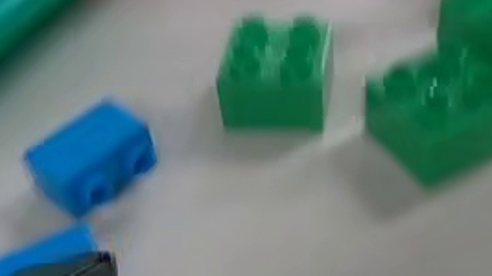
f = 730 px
To push the green stud-topped block at x=275, y=72 toward the blue block at x=85, y=161, which side of the green stud-topped block at x=275, y=72 does my hand go on, left or right, from the camera's view? right
If a robot told to pick up whichever of the green stud-topped block at x=275, y=72 or the blue block at x=85, y=161 is on the right grabbed the wrong one, which did it grab? the blue block
